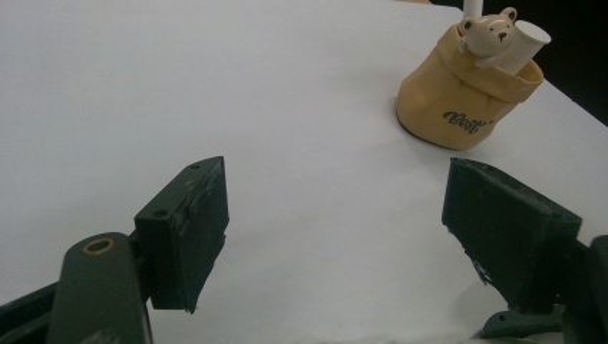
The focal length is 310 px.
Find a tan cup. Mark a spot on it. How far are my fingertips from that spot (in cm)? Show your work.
Where the fingertips would meet: pixel (331, 177), depth ~ 11.2 cm
Tan cup: pixel (456, 96), depth ~ 23.0 cm
Forward = object depth - fingertip depth = 23.0 - 11.2 = 11.8 cm
Right of the fingertips ~ 10.3 cm
Down from the fingertips ~ -5.8 cm
Straight-line distance = sqrt(forward**2 + right**2 + down**2) = sqrt(11.8**2 + 10.3**2 + (-5.8)**2) = 16.7 cm
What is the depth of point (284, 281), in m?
0.153
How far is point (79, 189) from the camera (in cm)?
14.9
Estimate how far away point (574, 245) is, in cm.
6.5
